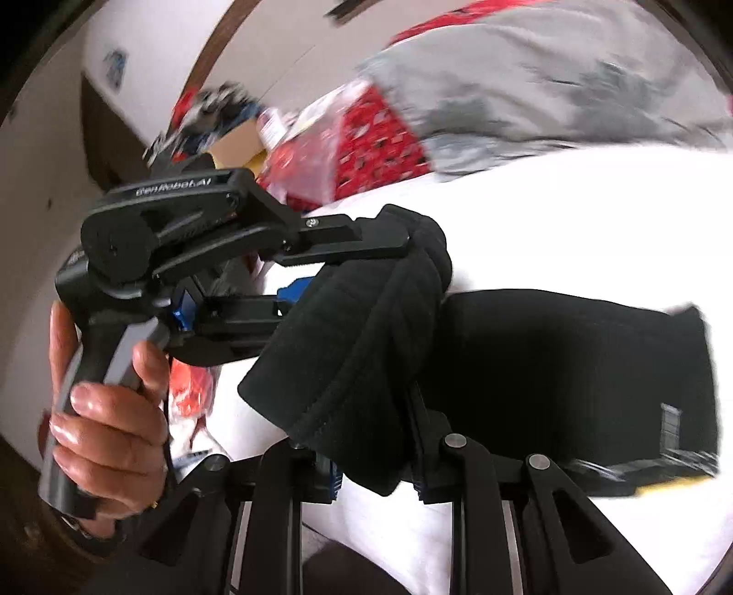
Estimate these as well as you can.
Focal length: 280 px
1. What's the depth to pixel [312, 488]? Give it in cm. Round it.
6 cm
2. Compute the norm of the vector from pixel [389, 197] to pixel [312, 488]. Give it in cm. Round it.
53 cm
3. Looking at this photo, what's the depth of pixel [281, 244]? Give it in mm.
107 mm
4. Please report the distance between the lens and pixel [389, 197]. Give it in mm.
515 mm
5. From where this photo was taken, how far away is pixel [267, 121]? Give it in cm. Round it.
77 cm
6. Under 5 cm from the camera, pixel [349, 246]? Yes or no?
no
